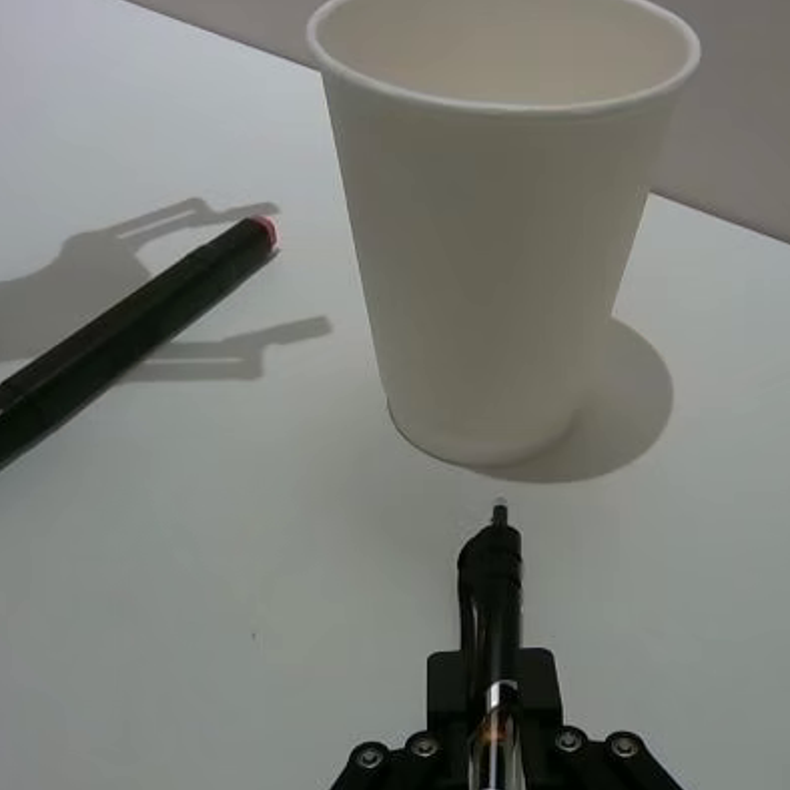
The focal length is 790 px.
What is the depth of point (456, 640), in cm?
21.2
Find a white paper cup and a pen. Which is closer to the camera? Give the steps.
White paper cup: at (562, 61), depth ~ 21.4 cm
Pen: at (63, 379), depth ~ 24.7 cm
Compare the depths: 21.4 < 24.7
Closer to the camera: white paper cup
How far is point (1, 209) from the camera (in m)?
0.345
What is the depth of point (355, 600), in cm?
21.8
